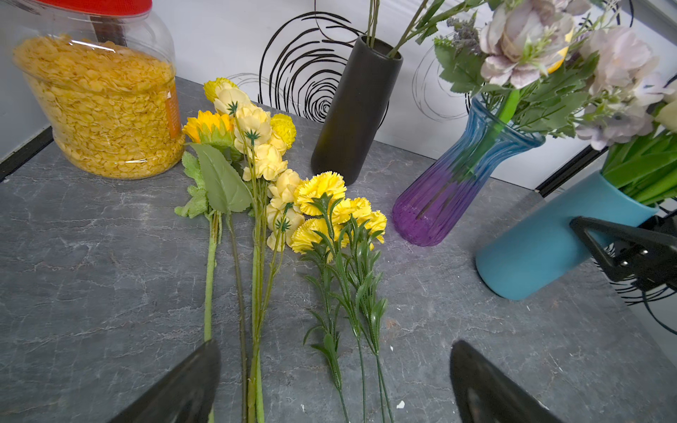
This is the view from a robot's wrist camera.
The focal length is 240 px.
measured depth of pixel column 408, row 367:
29.3 centimetres
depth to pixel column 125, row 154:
28.9 centimetres
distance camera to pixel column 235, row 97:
34.3 centimetres
